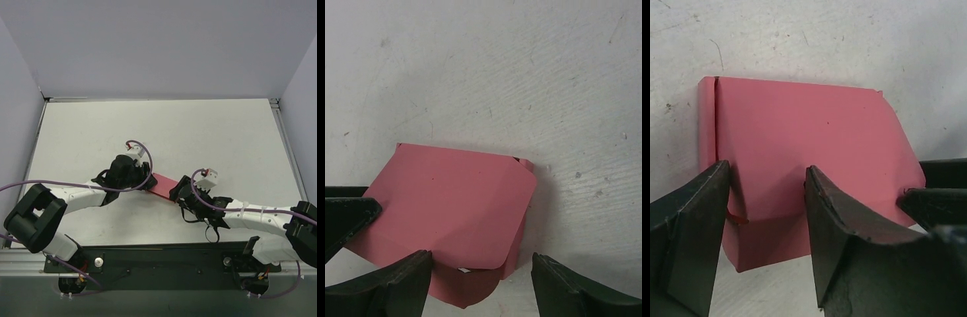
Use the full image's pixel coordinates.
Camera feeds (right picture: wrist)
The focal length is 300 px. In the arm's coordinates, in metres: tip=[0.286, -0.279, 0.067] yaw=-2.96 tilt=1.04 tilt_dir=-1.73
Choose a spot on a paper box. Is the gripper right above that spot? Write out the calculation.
Paper box: at (801, 120)
Spot straight below the gripper: (763, 170)
Error right in the picture ≈ 0.030 m
Error up in the picture ≈ 0.027 m
Picture right, in the arm's axes = (cos(yaw), sin(yaw)) = (cos(-2.96), sin(-2.96)) = (-0.984, -0.181)
Picture up, in the arm's axes = (-sin(yaw), cos(yaw)) = (0.181, -0.984)
Move = error right * picture right + error up * picture up = 0.030 * (-0.984, -0.181) + 0.027 * (0.181, -0.984) = (-0.025, -0.032) m
Goal = tip + move = (0.286, -0.279) + (-0.025, -0.032) = (0.261, -0.311) m
Length of the move = sqrt((-0.025)^2 + (-0.032)^2) = 0.041 m
Lined up (within 0.02 m)? 0.041 >= 0.02, so no
